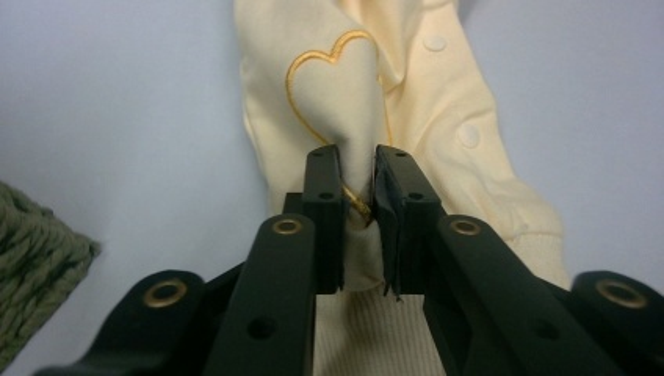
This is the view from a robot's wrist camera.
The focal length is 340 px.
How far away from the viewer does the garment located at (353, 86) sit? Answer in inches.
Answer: 4.3 inches
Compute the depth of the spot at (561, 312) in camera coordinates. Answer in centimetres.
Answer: 5.3 centimetres
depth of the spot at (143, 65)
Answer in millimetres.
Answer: 162 millimetres
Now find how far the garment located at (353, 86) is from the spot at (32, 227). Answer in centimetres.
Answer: 10.2 centimetres
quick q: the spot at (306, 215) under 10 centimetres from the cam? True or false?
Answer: true
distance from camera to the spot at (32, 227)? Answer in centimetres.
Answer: 9.5 centimetres
